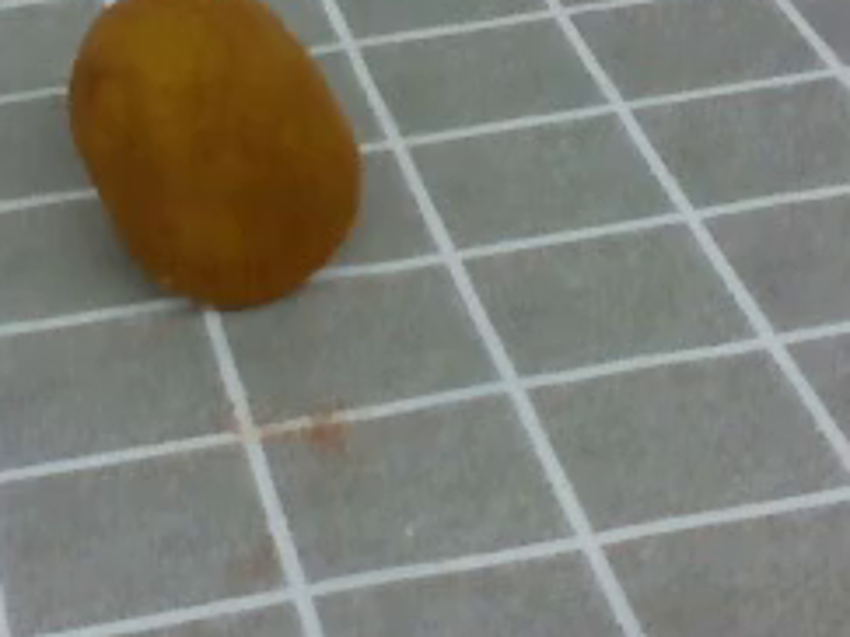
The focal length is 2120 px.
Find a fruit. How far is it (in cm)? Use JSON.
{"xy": [215, 138], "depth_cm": 39.9}
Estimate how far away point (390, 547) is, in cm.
37.0
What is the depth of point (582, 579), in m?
0.367
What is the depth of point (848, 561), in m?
0.372
